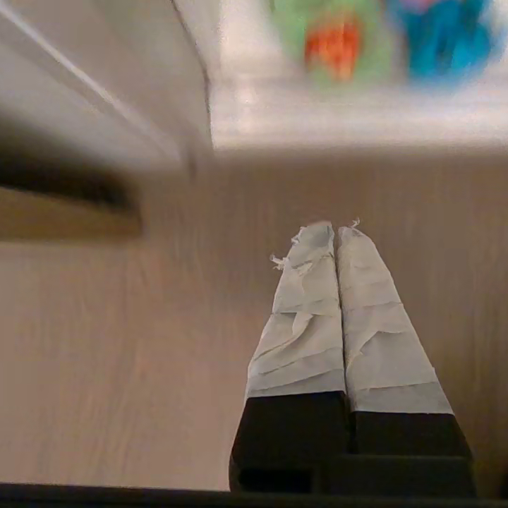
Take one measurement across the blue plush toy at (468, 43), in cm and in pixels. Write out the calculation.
Physical size: about 12.0 cm
Edges: (407, 43), (504, 43)
Size in the image = 504 - 407 = 97 px
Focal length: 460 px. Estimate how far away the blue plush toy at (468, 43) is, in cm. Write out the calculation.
Distance = focal length * physical size / size in the image = 460 * 12.0 / 97 = 56.9 cm
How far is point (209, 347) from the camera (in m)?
0.70
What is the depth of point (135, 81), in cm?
38.3
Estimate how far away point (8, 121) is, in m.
0.41
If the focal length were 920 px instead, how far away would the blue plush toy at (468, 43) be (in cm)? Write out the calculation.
Distance = focal length * physical size / size in the image = 920 * 12.0 / 97 = 113.8 cm
